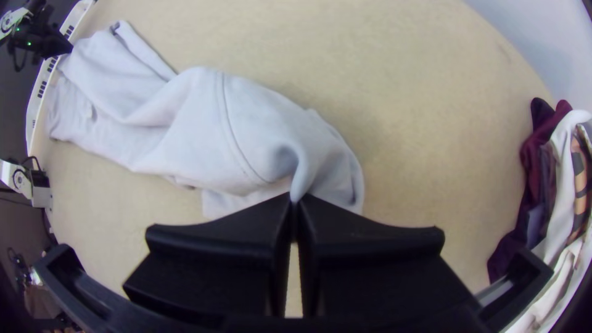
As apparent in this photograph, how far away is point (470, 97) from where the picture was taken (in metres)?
0.165

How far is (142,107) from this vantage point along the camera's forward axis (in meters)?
0.155

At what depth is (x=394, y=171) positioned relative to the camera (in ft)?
0.531

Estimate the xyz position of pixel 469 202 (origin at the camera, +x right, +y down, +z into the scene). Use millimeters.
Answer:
(169, 60, 149)

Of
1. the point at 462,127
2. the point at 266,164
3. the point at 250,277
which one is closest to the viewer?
the point at 250,277

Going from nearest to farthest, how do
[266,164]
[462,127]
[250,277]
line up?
1. [250,277]
2. [266,164]
3. [462,127]

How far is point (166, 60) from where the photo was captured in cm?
19.8

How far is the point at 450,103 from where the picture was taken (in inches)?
6.54

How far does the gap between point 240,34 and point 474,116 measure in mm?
259

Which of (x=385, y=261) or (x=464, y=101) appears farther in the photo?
(x=464, y=101)

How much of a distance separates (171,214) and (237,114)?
0.127 m

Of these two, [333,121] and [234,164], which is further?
[333,121]

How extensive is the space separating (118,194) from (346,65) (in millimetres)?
289

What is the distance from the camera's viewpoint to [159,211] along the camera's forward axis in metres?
0.172

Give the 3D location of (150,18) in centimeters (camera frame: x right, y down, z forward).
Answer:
(-21.6, -18.1, 21.7)

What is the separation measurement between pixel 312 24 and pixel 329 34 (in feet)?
0.071

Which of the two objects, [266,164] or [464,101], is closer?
[266,164]

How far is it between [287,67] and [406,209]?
0.163 m

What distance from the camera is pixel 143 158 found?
0.155 meters

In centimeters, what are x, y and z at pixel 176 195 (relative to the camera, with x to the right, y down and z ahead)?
(-11.4, 5.1, 17.3)

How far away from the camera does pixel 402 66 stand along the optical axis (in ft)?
0.576

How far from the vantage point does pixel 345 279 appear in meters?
0.036

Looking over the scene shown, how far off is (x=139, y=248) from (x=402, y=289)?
0.259m
